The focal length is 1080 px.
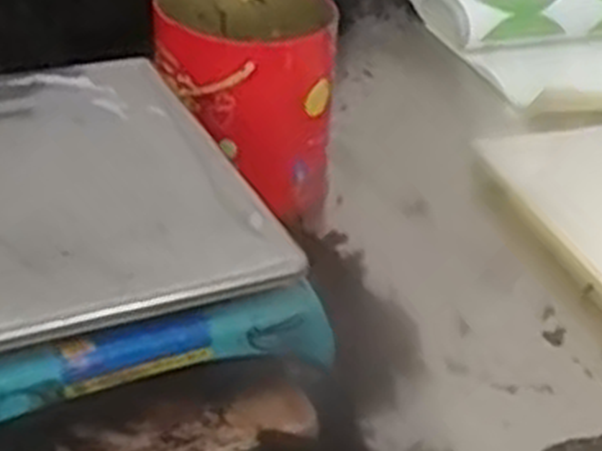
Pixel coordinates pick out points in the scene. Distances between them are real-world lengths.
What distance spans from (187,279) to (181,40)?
1.167ft

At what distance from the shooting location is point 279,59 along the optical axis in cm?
94.7

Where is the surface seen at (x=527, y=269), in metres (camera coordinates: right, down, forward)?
(0.209, 0.041, 0.976)

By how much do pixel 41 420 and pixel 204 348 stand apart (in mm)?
110

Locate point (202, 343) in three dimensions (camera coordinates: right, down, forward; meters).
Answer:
(-0.059, 0.073, 0.676)

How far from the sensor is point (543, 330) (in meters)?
0.902

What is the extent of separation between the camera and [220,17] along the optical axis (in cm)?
107.1

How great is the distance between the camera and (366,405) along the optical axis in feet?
2.743

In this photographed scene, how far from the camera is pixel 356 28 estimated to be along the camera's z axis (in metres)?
1.393

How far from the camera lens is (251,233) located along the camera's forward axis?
69.5 cm

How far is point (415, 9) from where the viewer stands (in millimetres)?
1459

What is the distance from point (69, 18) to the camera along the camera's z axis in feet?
3.965

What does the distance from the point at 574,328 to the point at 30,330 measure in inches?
18.68

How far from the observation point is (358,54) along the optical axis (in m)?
1.334

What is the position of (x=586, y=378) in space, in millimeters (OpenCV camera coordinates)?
(229, 123, 842)
